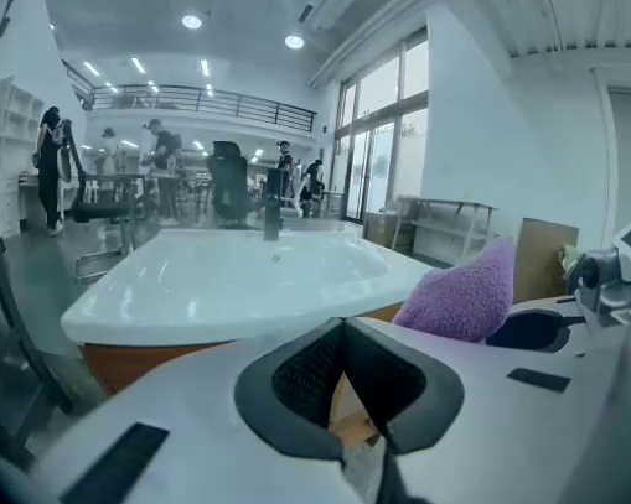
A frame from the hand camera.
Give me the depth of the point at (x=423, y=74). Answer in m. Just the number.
2.18

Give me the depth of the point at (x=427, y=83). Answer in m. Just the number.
2.17

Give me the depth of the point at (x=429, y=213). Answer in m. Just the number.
2.17

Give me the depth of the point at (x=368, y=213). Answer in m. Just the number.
2.52

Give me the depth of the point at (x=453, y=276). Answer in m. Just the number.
0.08

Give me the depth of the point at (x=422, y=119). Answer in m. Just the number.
2.51

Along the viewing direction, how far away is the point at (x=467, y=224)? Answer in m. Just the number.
1.73

